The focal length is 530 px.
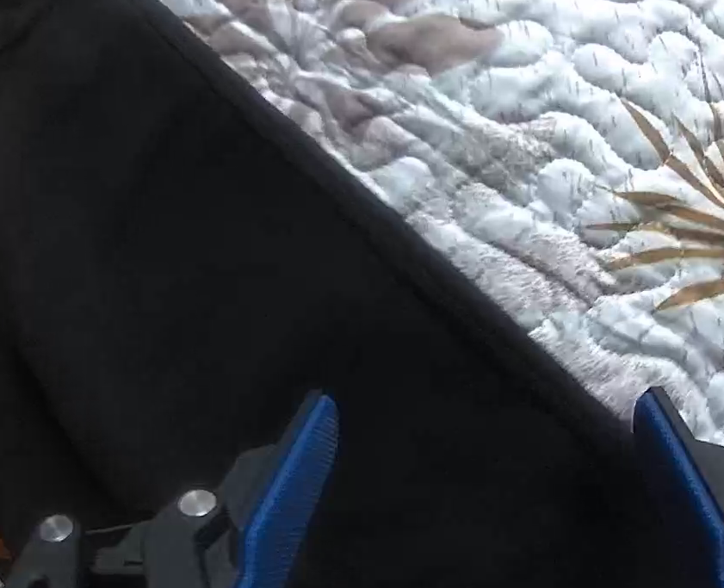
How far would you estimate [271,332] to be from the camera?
180mm

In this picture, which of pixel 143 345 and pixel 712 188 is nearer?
pixel 712 188

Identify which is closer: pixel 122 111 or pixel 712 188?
pixel 712 188

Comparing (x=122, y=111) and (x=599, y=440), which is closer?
(x=599, y=440)

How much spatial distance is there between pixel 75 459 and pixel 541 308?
21.1 centimetres

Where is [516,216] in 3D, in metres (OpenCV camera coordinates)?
(0.048, -0.024, 0.160)

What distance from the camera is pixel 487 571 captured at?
0.14 metres

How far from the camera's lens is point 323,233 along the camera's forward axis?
0.579 feet

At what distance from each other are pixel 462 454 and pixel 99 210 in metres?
0.19

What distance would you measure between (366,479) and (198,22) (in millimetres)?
216

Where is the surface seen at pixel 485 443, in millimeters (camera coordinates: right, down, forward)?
(35, 44, 148)

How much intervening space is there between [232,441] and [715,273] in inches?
6.71

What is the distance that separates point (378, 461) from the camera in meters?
0.16

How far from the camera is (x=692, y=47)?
140mm

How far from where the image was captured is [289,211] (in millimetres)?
183

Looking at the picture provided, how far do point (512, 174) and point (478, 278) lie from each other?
3.5cm

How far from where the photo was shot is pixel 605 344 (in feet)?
0.48

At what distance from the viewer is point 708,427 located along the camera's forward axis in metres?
0.13

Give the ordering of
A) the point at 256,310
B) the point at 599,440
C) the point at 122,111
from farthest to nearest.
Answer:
the point at 122,111, the point at 256,310, the point at 599,440

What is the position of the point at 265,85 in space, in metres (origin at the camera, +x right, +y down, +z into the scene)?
(-0.043, -0.084, 0.205)

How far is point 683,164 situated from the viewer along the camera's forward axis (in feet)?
0.46

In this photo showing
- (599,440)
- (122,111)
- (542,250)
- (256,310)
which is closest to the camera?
(599,440)
